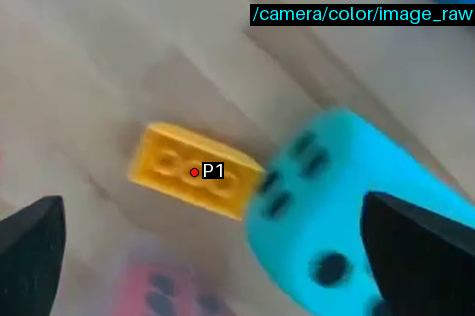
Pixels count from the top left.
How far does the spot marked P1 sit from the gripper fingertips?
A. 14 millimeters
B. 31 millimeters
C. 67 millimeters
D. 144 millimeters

D

